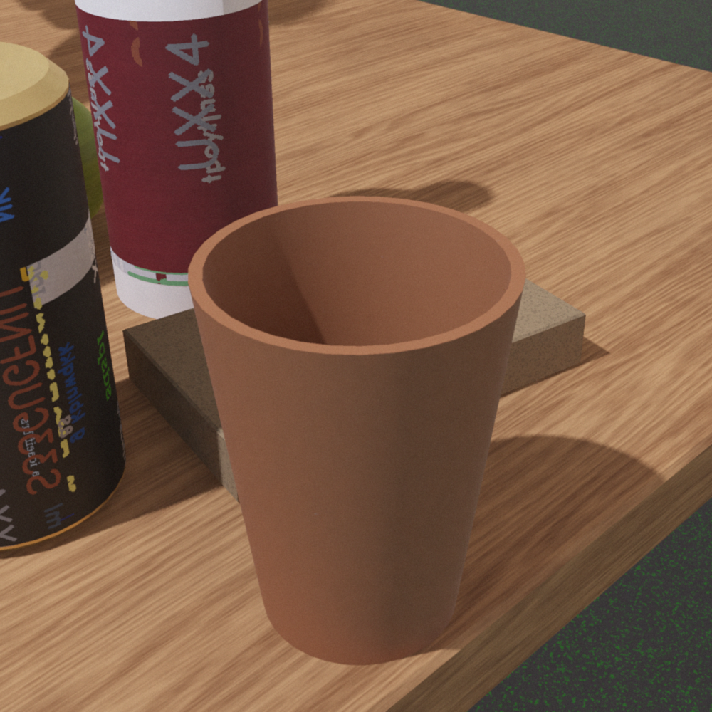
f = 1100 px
**Question:** how long is the cup at (x=357, y=421)
Tell me briefly.
**Answer:** From one end to the other, the cup at (x=357, y=421) is roughly 108 millimetres.

**Question:** From this photo, how wide is the cup at (x=357, y=421)? Tell me briefly.
**Answer:** The real-world width of the cup at (x=357, y=421) is close to 61 millimetres.

**Question:** Say the depth of the cup at (x=357, y=421). Tell me briefly.
**Answer:** Relative to the camera, the cup at (x=357, y=421) sits at a depth of 213 millimetres.

